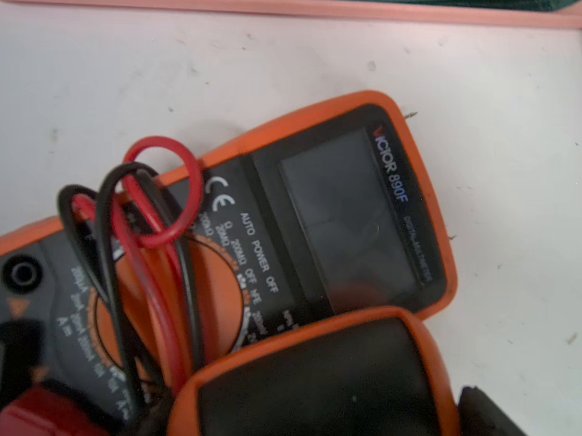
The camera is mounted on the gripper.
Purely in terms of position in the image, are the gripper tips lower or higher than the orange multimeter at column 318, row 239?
In the image, the gripper tips appear lower than the orange multimeter at column 318, row 239.
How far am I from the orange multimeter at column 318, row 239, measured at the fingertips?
Estimated at 4.6 cm.
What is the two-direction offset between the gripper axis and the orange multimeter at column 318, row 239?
Shift 0.1 cm left and 3.7 cm up.
